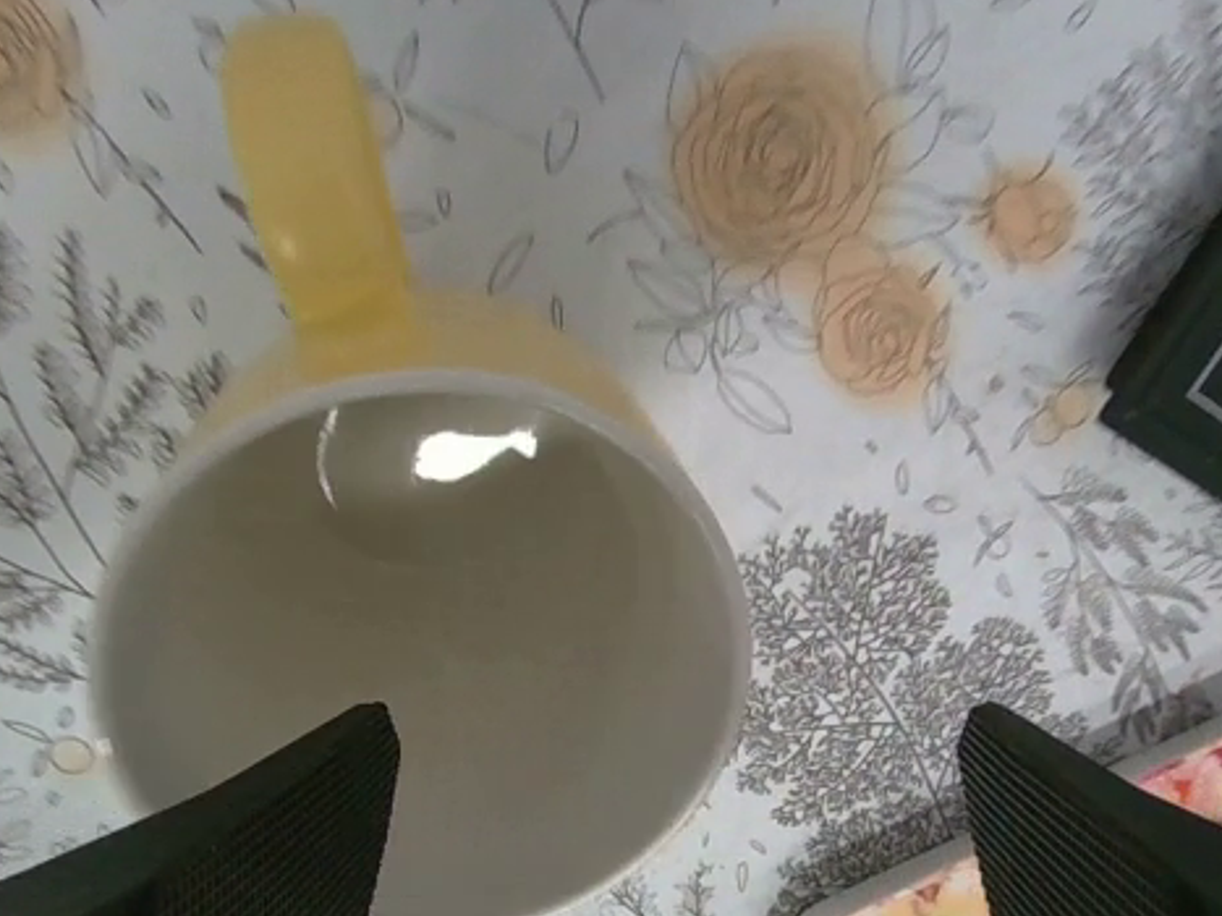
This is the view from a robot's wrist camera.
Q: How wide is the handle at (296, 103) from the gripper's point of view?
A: 0.6 inches.
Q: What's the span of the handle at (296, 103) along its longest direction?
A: 1.3 inches.
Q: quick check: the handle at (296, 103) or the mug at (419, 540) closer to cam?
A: The handle.
